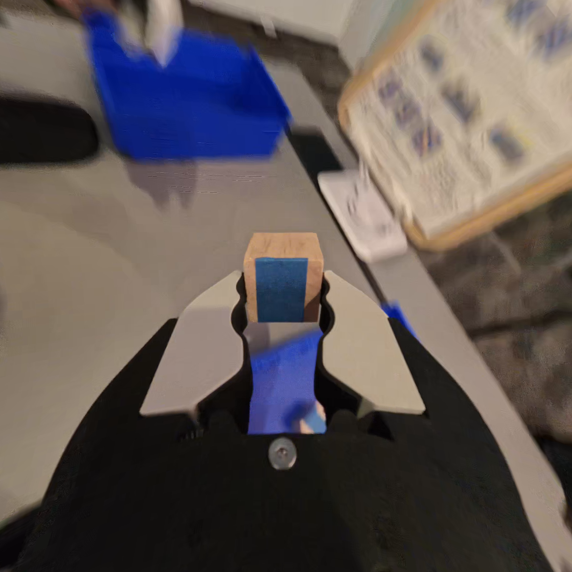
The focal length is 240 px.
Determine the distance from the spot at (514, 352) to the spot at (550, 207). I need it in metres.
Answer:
Roughly 2.748 metres in a straight line.
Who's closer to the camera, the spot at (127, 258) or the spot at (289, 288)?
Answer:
That would be the spot at (289, 288).
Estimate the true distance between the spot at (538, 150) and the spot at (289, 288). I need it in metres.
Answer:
I'd say 0.377 metres.
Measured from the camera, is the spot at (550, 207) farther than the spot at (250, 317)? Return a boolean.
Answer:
true
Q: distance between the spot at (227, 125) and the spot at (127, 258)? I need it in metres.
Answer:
roughly 0.271 metres
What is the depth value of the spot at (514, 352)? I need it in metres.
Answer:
About 1.654 metres from the camera.
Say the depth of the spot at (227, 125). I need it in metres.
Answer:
Somewhere near 0.404 metres.
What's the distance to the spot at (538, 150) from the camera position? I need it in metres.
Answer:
Maybe 0.285 metres.
